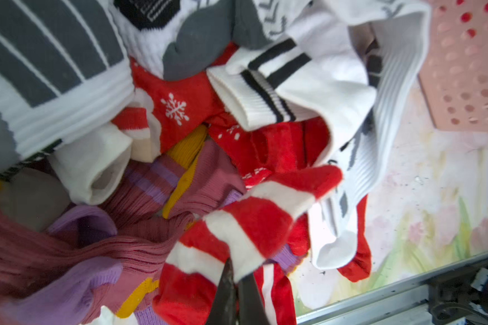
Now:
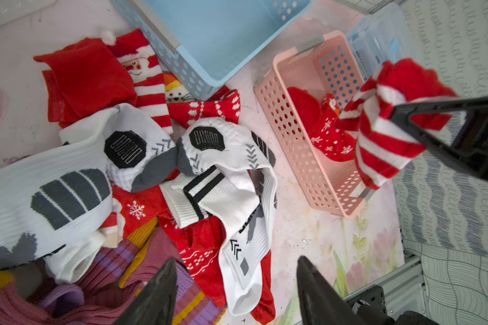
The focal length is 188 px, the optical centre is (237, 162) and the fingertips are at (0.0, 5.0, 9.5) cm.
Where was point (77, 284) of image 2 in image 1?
[101, 207]
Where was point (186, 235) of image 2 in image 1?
[255, 147]
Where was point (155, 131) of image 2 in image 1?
out of view
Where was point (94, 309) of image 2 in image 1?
[132, 242]
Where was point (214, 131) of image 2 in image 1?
out of view
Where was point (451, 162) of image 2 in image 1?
out of view
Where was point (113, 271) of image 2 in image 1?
[153, 196]
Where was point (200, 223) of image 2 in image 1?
[277, 129]
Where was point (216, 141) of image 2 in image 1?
out of view
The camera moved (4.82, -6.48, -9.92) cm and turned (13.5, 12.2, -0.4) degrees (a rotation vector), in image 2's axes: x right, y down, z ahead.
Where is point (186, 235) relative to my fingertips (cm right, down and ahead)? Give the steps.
Match in image 1: (255, 147)
Lens distortion: small, but non-square pixels can throw off triangulation
Depth by eye: about 25.4 cm
Right of the camera: about -6.9 cm
Down from the camera: about 9.3 cm
From the fingertips = (right, down, depth) - fingertips = (-6.9, 9.3, 25.4) - (0.0, 5.0, 9.5) = (-6.9, 4.3, 15.9) cm
Between the fingers? no
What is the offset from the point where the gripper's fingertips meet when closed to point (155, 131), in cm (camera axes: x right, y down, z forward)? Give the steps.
Match in image 1: out of view, so can't triangulate
Depth by eye: about 25.3 cm
Right of the camera: about -11.0 cm
Down from the camera: about -3.8 cm
From the fingertips = (right, down, depth) - fingertips = (-11.0, -3.8, 25.3) - (0.0, 5.0, 9.5) = (-11.0, -8.8, 15.8) cm
Between the fingers? no
